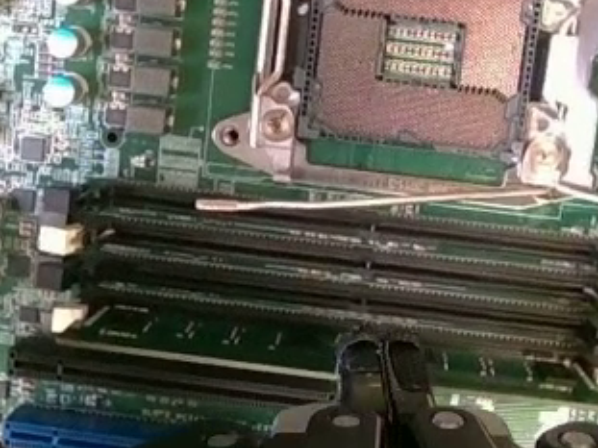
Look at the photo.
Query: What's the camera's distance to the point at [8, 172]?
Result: 209 millimeters
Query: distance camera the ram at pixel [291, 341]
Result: 199 millimeters
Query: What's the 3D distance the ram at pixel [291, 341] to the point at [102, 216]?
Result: 61 millimeters
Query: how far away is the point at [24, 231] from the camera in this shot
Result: 212 millimeters
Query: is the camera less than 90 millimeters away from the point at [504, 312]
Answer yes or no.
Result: No
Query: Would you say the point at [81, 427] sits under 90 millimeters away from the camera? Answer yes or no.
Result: No
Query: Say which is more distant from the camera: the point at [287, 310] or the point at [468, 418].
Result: The point at [287, 310]
